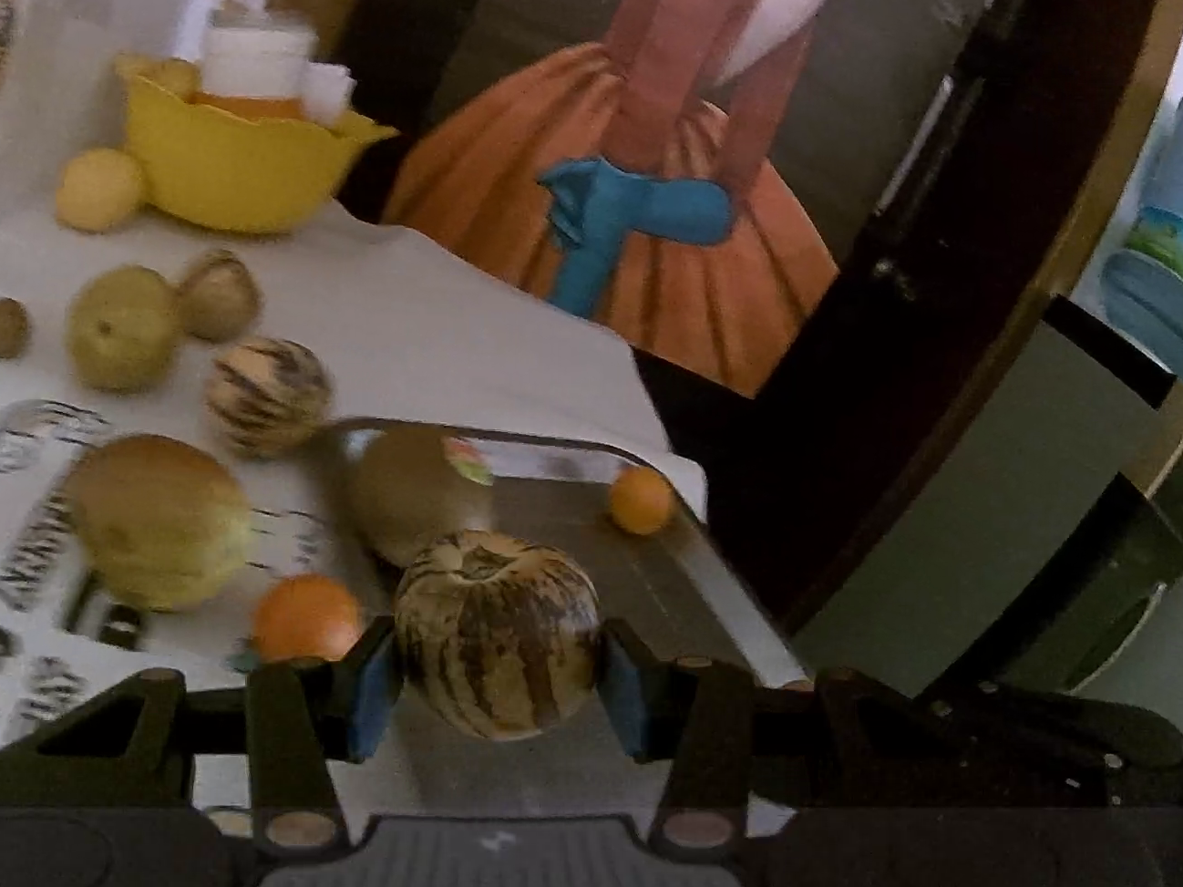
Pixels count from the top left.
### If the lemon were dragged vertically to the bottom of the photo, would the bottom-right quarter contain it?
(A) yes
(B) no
B

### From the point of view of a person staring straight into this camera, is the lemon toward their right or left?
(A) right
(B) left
A

